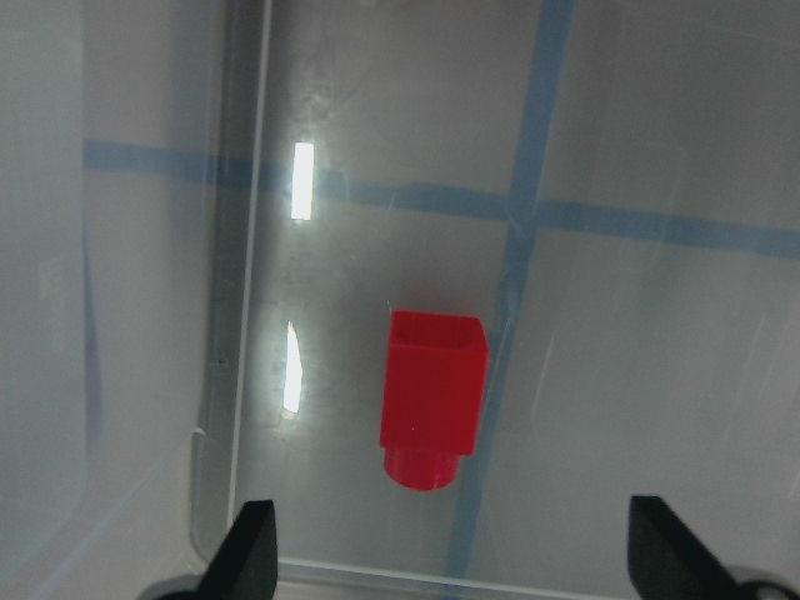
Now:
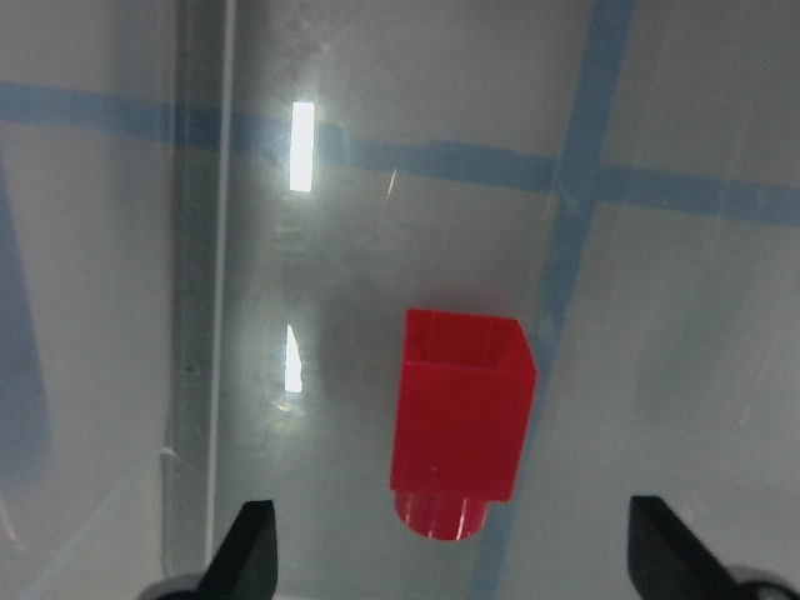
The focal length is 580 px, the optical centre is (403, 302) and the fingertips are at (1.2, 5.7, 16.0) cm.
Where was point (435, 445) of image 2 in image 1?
[414, 410]
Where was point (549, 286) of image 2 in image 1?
[504, 294]
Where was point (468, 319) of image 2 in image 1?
[440, 318]
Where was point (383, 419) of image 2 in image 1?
[375, 400]
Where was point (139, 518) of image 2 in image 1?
[173, 487]
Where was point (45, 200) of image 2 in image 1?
[115, 229]
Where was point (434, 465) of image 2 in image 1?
[413, 425]
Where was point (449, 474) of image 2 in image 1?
[425, 432]
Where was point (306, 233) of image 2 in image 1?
[315, 252]
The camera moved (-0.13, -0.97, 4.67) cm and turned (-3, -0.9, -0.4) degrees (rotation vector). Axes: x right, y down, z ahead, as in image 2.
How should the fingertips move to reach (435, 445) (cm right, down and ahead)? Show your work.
Same point in image 1: (414, 410)
Lens distortion: small
Without the rotation = (414, 410) rotated by (3, 0.9, 0.4) degrees = (422, 379)
Parallax in y = 379 - 445 = -66 px
Pixels from centre = 379 - 302 = 77 px
Depth = (focal length * move down - pixels from centre * move ahead) / parallax = (580 * (-0.97) - 77 * 4.67) / (-66) = (-562.6 - 359.59) / (-66) = -922.19 / (-66) = 14.0 cm
Right of the camera = (x - centre x) * depth / focal length = (435 - 403) * 14.0 / 580 = 0.8 cm
Down from the camera = (y - centre y) * depth / focal length = (445 - 302) * 14.0 / 580 = 3.5 cm
From the fingertips = (right, down, depth) - fingertips = (0.8, 3.5, 14.0) - (1.2, 5.7, 16.0) = (-0.4, -2.2, -2.0) cm
Between the fingers? no
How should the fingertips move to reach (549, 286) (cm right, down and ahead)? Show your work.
Same point in image 1: (504, 294)
Lens distortion: small
Without the rotation = (504, 294) rotated by (3, 0.9, 0.4) degrees = (514, 264)
Parallax in x = 514 - 549 = -35 px
Pixels from centre = 514 - 403 = 111 px
Depth = (focal length * move right - pixels from centre * move ahead) / parallax = (580 * (-0.13) - 111 * 4.67) / (-35) = (-75.4 - 518.37) / (-35) = -593.77 / (-35) = 17.0 cm
Right of the camera = (x - centre x) * depth / focal length = (549 - 403) * 17.0 / 580 = 4.3 cm
Down from the camera = (y - centre y) * depth / focal length = (286 - 302) * 17.0 / 580 = -0.5 cm
From the fingertips = (right, down, depth) - fingertips = (4.3, -0.5, 17.0) - (1.2, 5.7, 16.0) = (3.1, -6.2, 1.0) cm
Between the fingers? no
